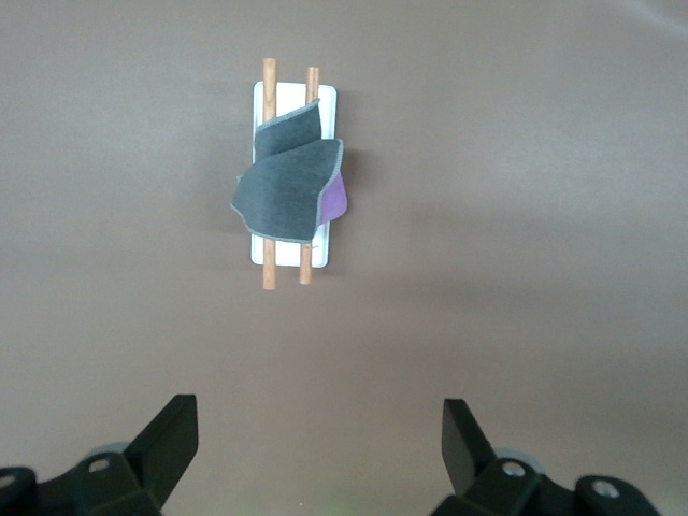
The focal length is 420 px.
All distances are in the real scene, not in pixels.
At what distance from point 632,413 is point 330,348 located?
0.491 meters

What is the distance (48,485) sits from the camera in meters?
0.105

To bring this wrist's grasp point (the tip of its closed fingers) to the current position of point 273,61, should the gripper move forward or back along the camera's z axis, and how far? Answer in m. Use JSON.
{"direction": "forward", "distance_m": 0.250}

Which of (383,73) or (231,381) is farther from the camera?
(231,381)

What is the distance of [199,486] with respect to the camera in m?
0.655

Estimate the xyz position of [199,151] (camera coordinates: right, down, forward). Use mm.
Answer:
(-196, -148, 550)

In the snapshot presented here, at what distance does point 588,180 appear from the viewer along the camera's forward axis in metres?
0.578

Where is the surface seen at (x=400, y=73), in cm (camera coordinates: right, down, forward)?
(6.9, -24.6, 54.1)

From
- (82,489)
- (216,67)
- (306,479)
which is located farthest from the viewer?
(306,479)

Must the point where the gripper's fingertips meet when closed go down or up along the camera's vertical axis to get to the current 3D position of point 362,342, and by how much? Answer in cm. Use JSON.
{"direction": "down", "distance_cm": 5.5}

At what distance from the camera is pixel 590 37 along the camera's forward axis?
1.772 feet

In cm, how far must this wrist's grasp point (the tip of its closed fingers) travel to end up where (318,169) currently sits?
32.2

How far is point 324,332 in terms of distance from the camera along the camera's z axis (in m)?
0.609

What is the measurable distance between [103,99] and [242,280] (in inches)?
11.53

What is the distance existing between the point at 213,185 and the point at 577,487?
54.2 cm

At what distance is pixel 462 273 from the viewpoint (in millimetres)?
599

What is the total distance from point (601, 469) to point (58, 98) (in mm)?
966

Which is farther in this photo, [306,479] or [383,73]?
[306,479]

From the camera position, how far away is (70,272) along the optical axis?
57.5 cm

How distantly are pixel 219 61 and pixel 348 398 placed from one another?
50.2cm

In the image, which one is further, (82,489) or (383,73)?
(383,73)

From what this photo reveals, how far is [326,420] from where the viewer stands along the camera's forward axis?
0.639 metres

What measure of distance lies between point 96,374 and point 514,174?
2.185ft

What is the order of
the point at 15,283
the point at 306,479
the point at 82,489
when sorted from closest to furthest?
the point at 82,489
the point at 15,283
the point at 306,479

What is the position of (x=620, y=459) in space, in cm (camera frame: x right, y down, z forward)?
(44.3, 31.9, 67.0)

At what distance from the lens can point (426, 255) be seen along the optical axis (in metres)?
0.592

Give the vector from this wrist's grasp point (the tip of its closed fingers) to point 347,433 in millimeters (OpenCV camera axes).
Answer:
(11, 203, 481)
